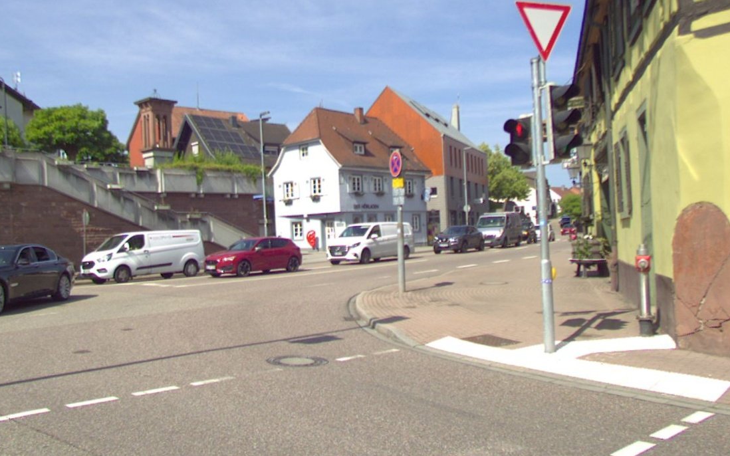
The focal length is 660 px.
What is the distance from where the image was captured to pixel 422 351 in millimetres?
9433

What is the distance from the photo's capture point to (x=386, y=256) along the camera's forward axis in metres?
31.6

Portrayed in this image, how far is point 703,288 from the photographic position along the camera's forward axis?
8114mm

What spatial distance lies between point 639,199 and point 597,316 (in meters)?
2.17

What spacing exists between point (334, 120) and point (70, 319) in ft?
125

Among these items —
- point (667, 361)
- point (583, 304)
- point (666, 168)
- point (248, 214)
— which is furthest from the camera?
point (248, 214)

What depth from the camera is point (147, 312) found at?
45.6 ft

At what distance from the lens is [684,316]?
29.0ft

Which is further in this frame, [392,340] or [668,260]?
[392,340]

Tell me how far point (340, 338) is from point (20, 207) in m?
20.9

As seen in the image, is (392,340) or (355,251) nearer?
(392,340)

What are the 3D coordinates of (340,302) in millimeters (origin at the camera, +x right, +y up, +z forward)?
(-609, -1708, 15658)

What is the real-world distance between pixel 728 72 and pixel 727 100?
291 mm

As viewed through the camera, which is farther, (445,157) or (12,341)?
(445,157)

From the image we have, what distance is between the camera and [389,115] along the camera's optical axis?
61.8m

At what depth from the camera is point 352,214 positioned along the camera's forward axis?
4613 cm

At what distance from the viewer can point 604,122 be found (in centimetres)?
1728

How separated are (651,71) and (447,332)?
479 centimetres

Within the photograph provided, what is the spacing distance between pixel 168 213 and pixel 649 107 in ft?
82.1

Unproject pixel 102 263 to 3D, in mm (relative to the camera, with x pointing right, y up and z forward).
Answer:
(-10405, -1368, 25117)

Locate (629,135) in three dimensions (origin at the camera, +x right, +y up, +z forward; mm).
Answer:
(4617, 1595, 12449)

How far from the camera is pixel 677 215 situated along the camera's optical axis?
29.0 ft

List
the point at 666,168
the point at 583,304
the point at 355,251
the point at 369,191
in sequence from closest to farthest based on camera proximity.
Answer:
the point at 666,168 → the point at 583,304 → the point at 355,251 → the point at 369,191
